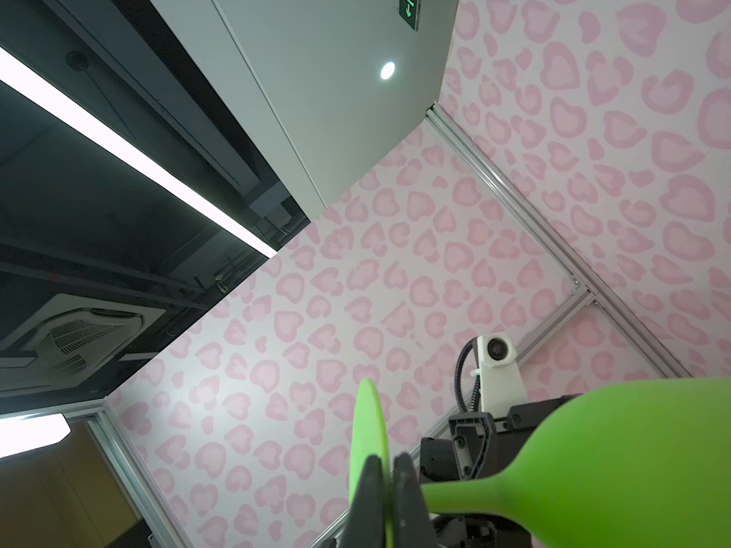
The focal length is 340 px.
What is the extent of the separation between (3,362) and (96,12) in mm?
1933

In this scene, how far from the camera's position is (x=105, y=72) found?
6.586 ft

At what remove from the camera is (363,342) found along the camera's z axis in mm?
796

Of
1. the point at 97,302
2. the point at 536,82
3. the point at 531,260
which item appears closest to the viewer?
the point at 536,82

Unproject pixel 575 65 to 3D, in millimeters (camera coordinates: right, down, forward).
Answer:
(315, -292, 495)

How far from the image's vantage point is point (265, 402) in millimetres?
792

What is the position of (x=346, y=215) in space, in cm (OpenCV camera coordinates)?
(-4.5, -13.5, 85.7)

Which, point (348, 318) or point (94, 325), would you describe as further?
point (94, 325)

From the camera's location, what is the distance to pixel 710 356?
1.948 feet

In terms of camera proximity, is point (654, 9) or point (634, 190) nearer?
point (654, 9)

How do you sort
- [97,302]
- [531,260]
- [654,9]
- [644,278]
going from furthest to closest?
[97,302] → [531,260] → [644,278] → [654,9]

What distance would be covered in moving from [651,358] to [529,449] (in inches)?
31.83

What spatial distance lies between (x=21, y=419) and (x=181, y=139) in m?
2.351

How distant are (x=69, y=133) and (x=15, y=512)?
8.232 feet

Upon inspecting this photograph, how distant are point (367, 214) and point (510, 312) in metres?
0.409

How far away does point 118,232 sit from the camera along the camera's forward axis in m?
2.906

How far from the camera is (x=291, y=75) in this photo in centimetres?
193.9

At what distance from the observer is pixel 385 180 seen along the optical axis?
33.89 inches

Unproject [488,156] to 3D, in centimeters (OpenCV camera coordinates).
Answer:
(29.7, -26.3, 80.1)

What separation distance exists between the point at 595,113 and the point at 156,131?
104.77 inches

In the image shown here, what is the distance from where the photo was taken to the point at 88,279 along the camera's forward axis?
2.279 meters

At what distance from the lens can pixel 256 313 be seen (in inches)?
32.86
